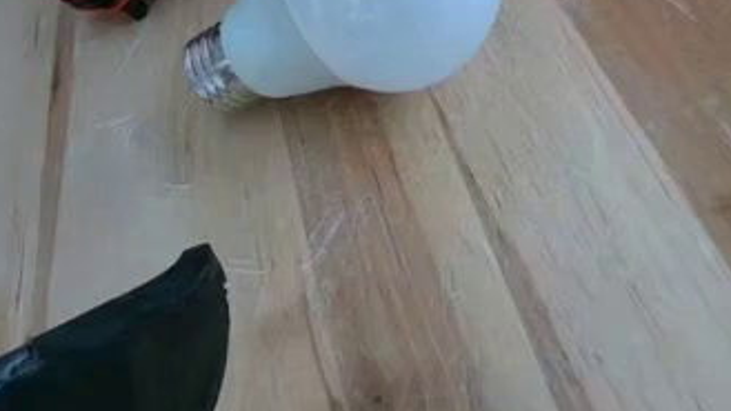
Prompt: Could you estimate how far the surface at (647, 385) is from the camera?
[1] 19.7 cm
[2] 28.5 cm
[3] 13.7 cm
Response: 3

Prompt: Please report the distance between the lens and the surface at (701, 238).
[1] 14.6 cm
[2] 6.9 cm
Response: 1

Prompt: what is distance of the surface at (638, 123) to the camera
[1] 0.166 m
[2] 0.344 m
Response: 1

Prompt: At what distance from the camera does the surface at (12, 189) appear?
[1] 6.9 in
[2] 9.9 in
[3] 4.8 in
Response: 2

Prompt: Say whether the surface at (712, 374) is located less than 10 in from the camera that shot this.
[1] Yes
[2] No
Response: 1

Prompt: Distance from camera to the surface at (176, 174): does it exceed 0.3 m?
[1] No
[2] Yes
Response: 1

